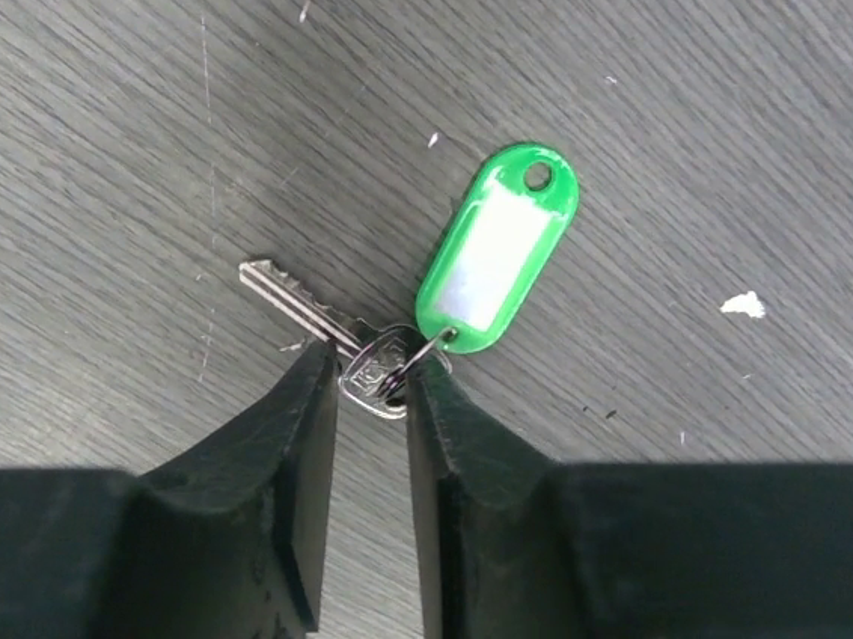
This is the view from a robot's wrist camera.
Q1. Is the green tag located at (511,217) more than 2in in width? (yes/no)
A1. no

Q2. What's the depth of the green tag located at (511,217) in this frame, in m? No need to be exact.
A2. approx. 0.13m

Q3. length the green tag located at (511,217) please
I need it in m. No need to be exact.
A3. approx. 0.04m

